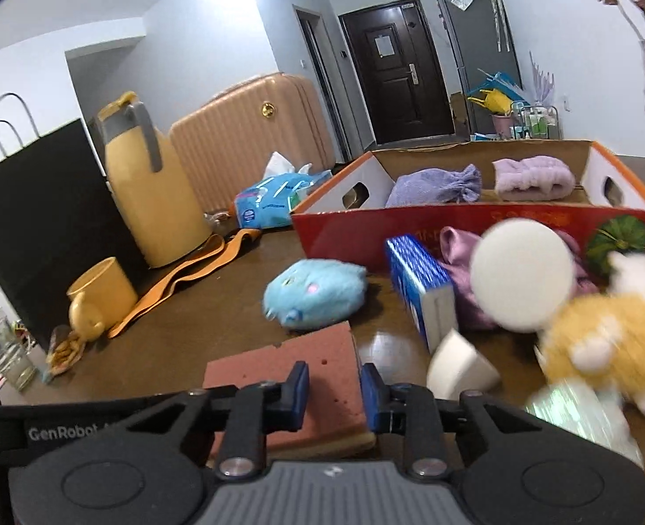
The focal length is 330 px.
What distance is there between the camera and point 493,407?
77 mm

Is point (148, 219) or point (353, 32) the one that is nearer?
point (148, 219)

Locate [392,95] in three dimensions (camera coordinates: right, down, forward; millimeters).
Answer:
(951, -2365, 4108)

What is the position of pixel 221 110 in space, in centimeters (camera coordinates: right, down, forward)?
(-18.5, -28.2, 53.9)

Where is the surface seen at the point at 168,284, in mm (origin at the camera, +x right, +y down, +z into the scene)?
(-222, 28, 438)

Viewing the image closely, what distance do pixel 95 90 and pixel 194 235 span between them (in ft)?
14.110

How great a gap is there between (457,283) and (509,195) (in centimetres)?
22.5

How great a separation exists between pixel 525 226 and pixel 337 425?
0.133 metres

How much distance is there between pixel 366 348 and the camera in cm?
22.6

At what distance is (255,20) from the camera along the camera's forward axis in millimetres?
2194

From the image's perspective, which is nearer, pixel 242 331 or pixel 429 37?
pixel 242 331

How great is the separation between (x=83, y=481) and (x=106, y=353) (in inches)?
15.23

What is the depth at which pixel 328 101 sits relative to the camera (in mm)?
3381

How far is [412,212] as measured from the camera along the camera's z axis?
0.789 feet

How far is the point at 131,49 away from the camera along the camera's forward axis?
103.79 inches

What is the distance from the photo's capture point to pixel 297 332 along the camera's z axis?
0.869 feet

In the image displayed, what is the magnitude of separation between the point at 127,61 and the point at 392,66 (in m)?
3.365

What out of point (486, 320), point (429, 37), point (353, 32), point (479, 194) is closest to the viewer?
point (486, 320)

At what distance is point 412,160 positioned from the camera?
1.439 feet

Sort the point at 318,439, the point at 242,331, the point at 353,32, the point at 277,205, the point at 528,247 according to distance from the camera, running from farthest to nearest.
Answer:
the point at 353,32
the point at 277,205
the point at 242,331
the point at 528,247
the point at 318,439

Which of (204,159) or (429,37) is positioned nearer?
(204,159)

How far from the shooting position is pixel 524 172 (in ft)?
1.055

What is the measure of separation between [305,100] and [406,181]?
0.908 feet
